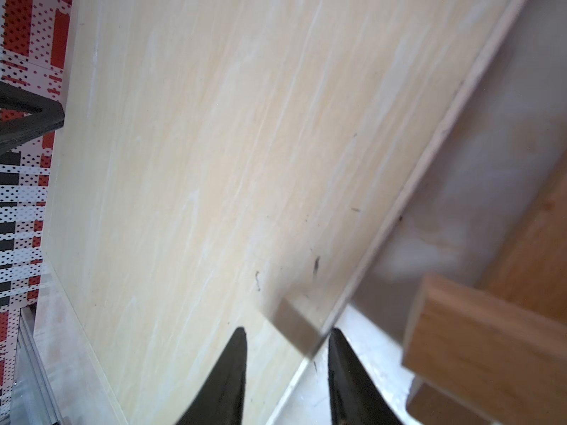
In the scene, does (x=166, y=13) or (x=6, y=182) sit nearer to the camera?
(x=166, y=13)

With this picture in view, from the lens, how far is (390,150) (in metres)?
0.082

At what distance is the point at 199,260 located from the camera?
0.136 metres

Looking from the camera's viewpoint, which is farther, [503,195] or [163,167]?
[163,167]

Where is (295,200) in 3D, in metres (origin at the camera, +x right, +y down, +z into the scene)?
(0.005, -0.005, 0.101)

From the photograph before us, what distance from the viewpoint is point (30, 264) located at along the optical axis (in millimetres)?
422

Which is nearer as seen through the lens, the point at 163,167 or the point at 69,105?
the point at 163,167

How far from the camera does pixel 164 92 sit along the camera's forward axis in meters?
0.144

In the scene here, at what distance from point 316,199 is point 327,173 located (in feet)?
0.035

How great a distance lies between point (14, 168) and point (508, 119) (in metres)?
0.552

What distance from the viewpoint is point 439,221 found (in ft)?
0.305

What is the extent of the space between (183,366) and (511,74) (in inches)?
8.04

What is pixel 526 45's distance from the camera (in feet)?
0.254

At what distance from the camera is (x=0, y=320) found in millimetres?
426

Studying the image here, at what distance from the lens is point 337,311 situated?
98mm

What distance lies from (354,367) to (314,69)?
98 millimetres

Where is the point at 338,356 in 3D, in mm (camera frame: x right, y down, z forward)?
(18, 44, 79)
